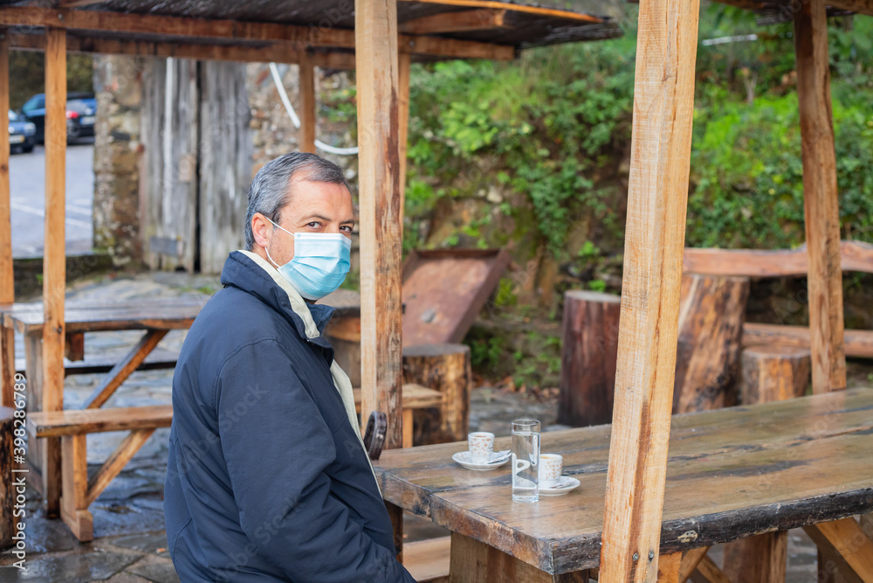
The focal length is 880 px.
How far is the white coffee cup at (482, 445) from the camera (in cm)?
277.0
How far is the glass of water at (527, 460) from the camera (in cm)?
237.7
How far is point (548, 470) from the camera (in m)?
2.49
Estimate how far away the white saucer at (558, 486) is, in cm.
245.9
